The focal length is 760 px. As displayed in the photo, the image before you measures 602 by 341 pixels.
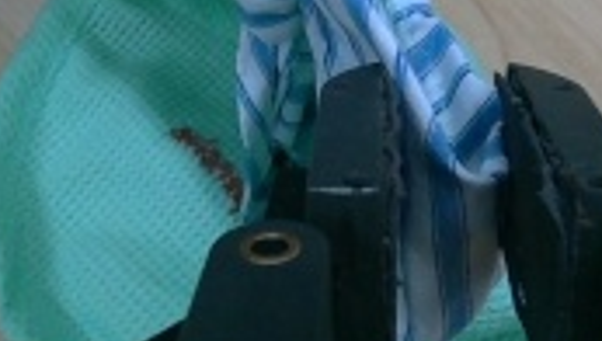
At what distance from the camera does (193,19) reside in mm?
206

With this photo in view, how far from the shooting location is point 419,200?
0.091 metres

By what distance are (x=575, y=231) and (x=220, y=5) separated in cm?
15.3

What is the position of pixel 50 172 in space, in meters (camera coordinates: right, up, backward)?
(-0.060, 0.000, -0.191)

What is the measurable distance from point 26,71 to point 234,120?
0.182 feet

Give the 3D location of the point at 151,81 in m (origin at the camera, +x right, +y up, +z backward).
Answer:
(-0.038, 0.024, -0.200)

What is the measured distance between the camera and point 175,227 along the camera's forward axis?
0.185 metres

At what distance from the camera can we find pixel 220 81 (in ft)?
0.655

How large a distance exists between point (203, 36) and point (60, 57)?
37mm

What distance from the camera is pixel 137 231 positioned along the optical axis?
0.186 metres

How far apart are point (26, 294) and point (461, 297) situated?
0.388 ft

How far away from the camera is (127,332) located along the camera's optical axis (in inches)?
6.95

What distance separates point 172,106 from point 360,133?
0.124m

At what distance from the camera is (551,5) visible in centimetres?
21.3

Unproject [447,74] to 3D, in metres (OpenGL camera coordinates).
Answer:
(0.018, 0.012, -0.092)

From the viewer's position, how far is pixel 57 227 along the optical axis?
0.612 feet

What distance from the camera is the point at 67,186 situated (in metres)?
0.190
